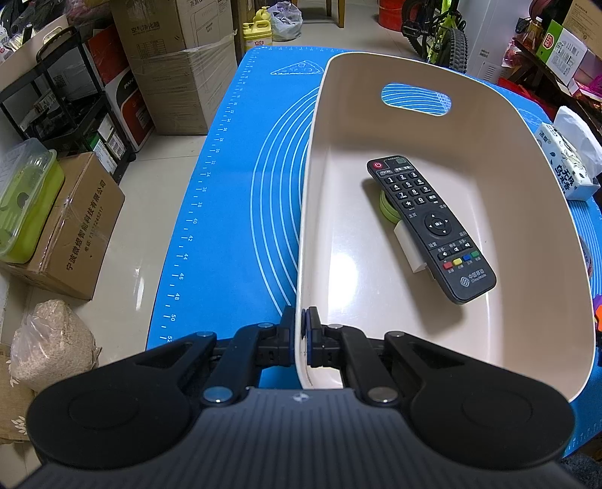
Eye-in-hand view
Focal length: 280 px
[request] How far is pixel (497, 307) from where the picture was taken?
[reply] Roughly 214 millimeters.
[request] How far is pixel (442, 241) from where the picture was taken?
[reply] Roughly 204 millimeters.
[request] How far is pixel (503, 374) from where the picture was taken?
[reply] Roughly 53 millimeters.
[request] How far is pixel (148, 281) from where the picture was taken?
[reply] Roughly 700 millimeters.
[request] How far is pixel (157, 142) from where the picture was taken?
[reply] Roughly 951 millimeters.
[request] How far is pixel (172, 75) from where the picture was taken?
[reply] Roughly 713 millimeters.
